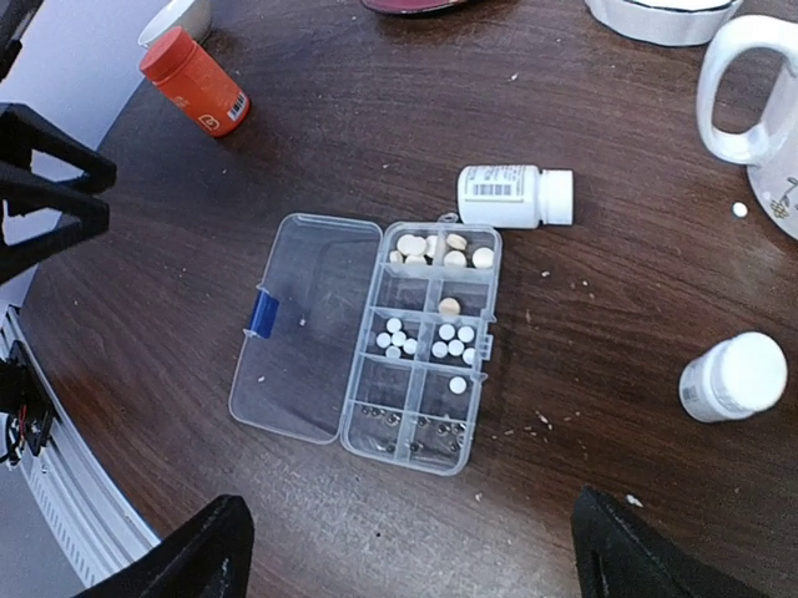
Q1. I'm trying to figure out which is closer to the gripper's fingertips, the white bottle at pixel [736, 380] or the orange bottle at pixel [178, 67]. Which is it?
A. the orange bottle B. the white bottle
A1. B

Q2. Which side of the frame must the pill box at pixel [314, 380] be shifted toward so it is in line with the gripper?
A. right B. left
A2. A

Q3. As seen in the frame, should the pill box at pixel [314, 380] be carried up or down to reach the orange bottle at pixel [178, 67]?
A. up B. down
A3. A

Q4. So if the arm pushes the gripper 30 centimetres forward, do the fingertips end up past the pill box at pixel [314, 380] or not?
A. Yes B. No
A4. A

